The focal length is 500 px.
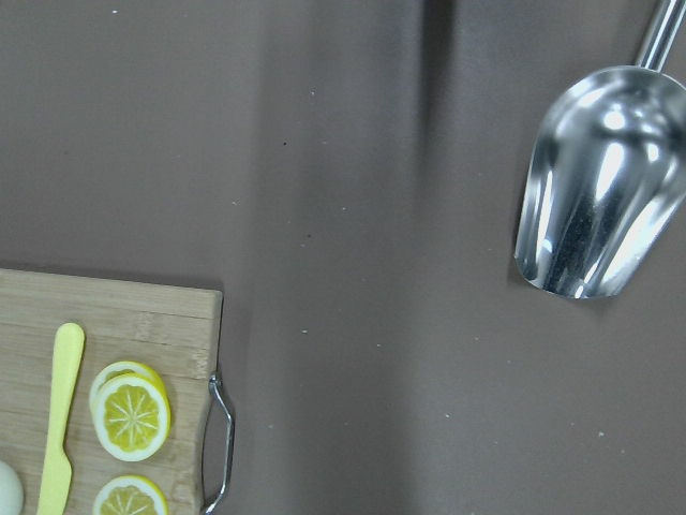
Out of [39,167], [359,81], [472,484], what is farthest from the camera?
[39,167]

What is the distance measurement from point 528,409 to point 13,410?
1.281ft

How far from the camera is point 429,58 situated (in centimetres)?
35.8

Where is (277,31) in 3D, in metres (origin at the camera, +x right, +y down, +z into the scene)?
(-0.051, -0.170, 0.376)

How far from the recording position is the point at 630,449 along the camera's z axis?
1.069 feet

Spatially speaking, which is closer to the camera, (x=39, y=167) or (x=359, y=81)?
(x=359, y=81)

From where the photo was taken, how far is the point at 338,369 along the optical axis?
14.05 inches

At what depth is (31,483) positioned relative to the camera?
381 millimetres

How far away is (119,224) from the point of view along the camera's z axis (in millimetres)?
387

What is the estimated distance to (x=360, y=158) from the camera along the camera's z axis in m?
0.361

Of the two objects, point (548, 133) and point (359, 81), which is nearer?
point (548, 133)

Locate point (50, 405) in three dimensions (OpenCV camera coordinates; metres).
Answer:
(-0.221, 0.112, 0.372)

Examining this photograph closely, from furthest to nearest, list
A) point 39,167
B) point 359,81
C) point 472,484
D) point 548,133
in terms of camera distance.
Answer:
point 39,167 > point 359,81 > point 472,484 > point 548,133

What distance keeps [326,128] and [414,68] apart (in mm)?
77

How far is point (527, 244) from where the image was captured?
0.323 meters

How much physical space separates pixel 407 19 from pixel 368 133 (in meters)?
0.088

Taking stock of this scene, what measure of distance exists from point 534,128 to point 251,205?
210 mm

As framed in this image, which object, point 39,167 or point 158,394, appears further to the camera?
point 39,167

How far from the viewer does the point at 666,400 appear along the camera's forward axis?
324 millimetres

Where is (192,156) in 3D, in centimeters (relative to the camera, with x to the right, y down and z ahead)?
(-11.7, -7.7, 38.1)

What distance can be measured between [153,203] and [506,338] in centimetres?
28.0

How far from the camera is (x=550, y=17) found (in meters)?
0.347

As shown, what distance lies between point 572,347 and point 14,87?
47.7 cm
